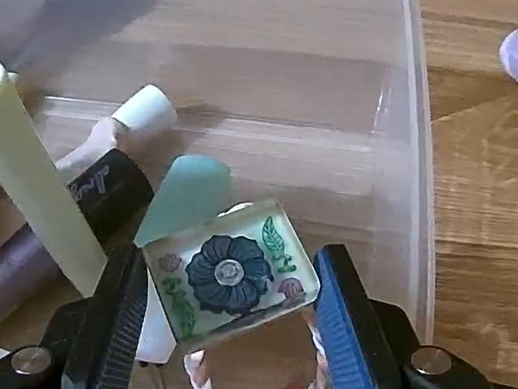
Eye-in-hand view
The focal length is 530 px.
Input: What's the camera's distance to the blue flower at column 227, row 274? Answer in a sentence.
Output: In this image, the depth of the blue flower at column 227, row 274 is roughly 11.6cm.
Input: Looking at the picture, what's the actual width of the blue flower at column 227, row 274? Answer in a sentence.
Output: Side to side, the width of the blue flower at column 227, row 274 is about 1.7cm.
